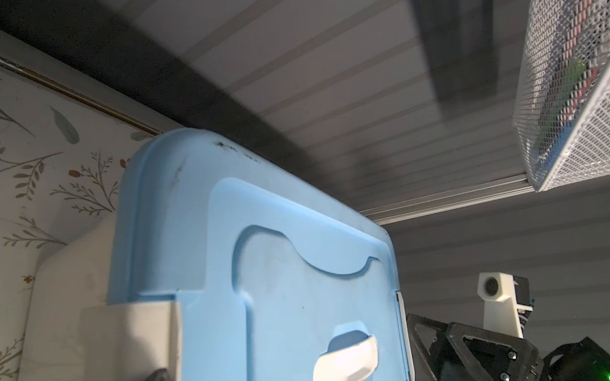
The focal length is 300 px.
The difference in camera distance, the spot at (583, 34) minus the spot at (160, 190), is 55 mm.
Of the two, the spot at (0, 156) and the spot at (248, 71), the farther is the spot at (248, 71).
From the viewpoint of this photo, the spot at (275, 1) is 256 mm away.
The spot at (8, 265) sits 203 mm from the camera.
